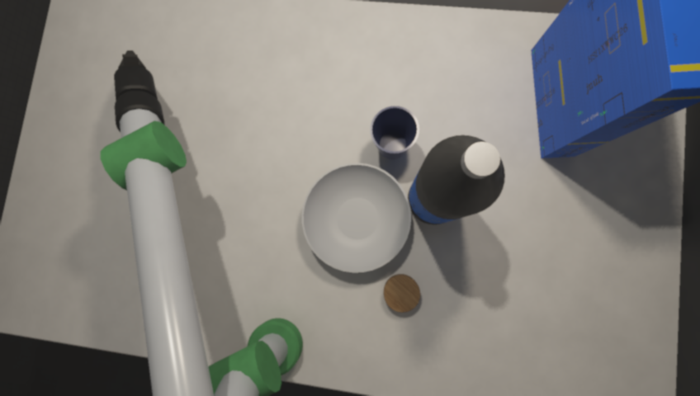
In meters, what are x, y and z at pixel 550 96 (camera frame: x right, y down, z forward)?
(0.312, -0.159, 0.580)

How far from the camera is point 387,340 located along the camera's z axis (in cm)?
61.2

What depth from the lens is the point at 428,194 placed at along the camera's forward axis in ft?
1.311

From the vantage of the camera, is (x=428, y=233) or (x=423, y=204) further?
(x=428, y=233)

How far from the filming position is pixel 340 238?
63.2 centimetres

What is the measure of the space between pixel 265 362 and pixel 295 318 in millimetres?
164

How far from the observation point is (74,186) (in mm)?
691

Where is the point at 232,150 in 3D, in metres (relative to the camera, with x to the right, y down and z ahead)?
(-0.213, -0.086, 0.672)

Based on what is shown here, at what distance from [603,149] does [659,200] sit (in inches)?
4.54

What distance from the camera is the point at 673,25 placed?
13.65 inches

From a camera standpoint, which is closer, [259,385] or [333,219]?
[259,385]

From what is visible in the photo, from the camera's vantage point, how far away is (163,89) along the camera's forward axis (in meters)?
0.698

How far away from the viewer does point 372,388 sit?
23.82 inches

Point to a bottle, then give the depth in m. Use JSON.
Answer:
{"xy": [456, 180], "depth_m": 0.357}

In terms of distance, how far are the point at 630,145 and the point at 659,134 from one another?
0.051m

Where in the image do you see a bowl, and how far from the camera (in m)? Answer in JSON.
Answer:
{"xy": [356, 218], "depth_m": 0.635}

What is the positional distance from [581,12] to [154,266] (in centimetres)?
59.8

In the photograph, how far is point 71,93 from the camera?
714mm

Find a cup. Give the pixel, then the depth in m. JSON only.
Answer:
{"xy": [394, 131], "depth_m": 0.645}

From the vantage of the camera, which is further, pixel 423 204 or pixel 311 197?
pixel 311 197

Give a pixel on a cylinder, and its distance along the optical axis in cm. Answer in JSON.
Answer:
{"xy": [401, 293], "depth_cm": 59.4}
